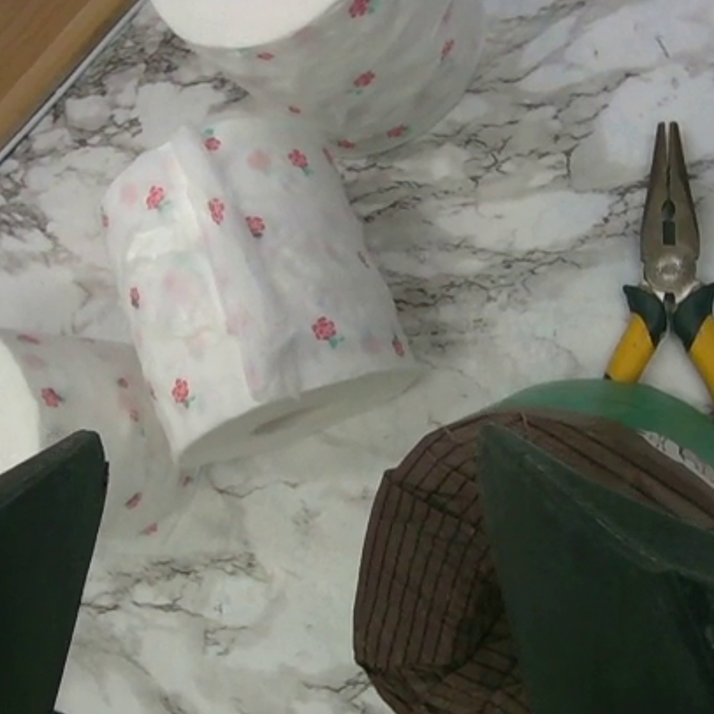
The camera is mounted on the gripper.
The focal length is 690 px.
<question>how much further forward from the fingertips to the pliers</question>
<answer>110 mm.</answer>
<question>Can you confirm the pliers lies to the right of the end effector?</question>
<answer>Yes.</answer>
